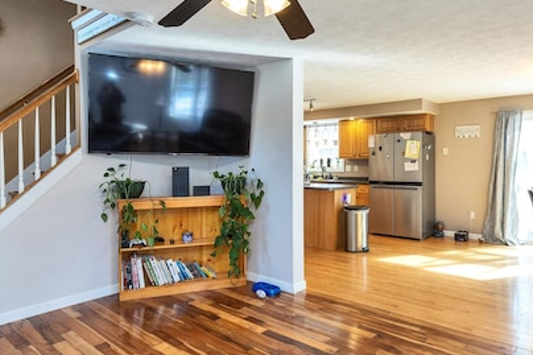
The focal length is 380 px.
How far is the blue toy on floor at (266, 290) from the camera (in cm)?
349.0
